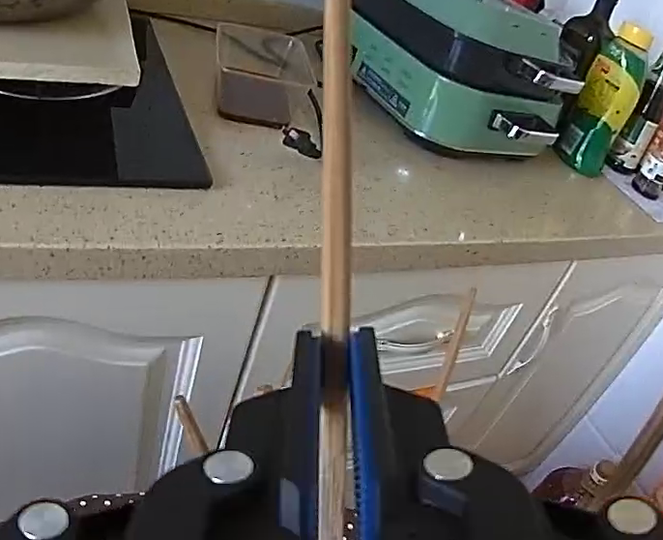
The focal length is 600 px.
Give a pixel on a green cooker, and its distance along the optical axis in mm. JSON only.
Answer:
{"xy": [449, 75], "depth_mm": 651}

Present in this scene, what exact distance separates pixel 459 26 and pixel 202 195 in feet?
1.169

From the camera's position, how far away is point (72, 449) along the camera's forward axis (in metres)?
0.592

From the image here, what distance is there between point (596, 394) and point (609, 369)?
8.5cm

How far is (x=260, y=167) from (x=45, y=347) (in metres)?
0.265

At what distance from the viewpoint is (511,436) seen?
1.063 meters

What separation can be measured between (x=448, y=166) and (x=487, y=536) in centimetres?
66.5

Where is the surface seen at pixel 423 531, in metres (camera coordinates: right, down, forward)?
(0.012, 0.036, 0.075)

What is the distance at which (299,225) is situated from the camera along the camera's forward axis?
20.31 inches

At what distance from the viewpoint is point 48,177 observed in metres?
0.449

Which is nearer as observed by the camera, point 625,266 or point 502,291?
point 502,291

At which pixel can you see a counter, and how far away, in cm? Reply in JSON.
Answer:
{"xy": [130, 220], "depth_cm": 44.9}

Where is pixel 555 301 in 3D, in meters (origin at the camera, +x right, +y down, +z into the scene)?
(0.299, 0.047, 0.760)

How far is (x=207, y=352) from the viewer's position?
1.825 ft

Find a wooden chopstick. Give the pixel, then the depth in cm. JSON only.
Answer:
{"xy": [335, 152], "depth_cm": 13.5}

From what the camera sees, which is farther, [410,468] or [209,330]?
[209,330]

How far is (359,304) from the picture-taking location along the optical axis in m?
0.593

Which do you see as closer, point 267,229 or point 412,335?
point 267,229

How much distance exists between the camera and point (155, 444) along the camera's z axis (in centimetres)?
63.8

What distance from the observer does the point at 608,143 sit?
2.658ft
